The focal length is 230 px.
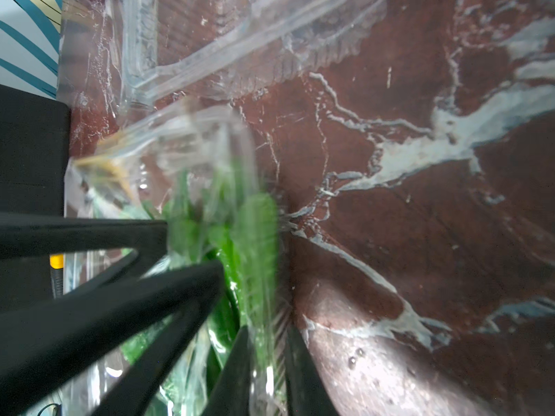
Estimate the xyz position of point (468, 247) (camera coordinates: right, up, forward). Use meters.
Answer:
(0.070, -0.014, 0.090)

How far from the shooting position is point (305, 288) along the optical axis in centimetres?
12.7

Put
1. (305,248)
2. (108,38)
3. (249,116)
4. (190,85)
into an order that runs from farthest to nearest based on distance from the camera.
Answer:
(108,38) → (190,85) → (249,116) → (305,248)

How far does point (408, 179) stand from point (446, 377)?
0.07 meters

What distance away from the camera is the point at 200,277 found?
0.07 metres

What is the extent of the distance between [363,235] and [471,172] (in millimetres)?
45

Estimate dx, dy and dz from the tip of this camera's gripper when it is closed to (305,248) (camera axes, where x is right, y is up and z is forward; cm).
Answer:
(1.8, 2.9, 3.0)

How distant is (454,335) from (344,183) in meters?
0.07

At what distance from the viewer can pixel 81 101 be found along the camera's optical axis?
0.31m

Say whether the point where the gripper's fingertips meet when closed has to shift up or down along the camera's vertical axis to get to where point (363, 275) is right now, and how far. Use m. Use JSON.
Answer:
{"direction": "up", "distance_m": 0.020}

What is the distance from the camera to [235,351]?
0.259ft

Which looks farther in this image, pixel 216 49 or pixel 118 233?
pixel 216 49

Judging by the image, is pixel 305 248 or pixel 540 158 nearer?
pixel 540 158

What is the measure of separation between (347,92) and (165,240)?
0.11m

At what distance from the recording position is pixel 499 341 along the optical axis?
8.6 cm

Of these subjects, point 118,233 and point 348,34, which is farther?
point 348,34

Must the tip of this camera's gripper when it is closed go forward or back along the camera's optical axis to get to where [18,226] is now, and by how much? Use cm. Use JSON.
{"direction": "back", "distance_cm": 3.2}

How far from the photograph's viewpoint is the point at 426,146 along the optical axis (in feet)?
0.32

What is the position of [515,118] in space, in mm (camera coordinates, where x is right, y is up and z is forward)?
(80, 28, 82)

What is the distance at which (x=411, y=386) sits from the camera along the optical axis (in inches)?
3.97

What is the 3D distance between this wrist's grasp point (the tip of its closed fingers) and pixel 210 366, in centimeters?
6.6

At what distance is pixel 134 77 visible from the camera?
0.23 metres

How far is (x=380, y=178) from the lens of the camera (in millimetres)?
106

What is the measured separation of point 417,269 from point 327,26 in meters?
0.12

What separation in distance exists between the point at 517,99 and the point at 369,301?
0.09m

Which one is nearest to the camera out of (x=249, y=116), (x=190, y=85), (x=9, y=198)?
(x=249, y=116)

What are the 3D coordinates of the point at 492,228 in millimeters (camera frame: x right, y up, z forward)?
(76, -7, 86)
